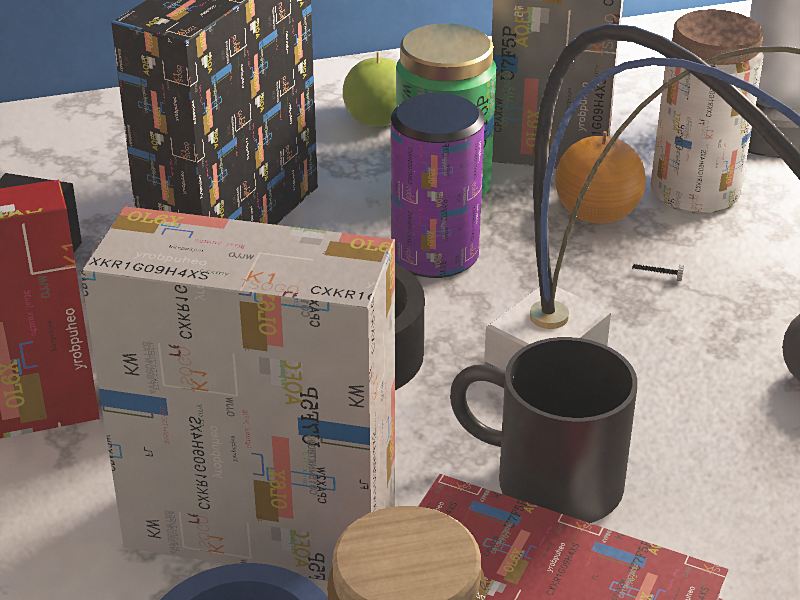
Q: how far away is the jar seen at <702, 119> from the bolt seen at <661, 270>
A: 0.119 metres
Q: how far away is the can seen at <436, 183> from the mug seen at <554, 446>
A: 0.256 metres
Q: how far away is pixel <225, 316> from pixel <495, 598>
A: 0.216 metres
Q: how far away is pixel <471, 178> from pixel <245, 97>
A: 0.170 metres
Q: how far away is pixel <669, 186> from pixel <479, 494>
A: 0.381 metres
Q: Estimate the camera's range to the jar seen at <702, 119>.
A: 1.095 metres
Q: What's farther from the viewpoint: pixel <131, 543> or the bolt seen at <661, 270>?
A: the bolt seen at <661, 270>
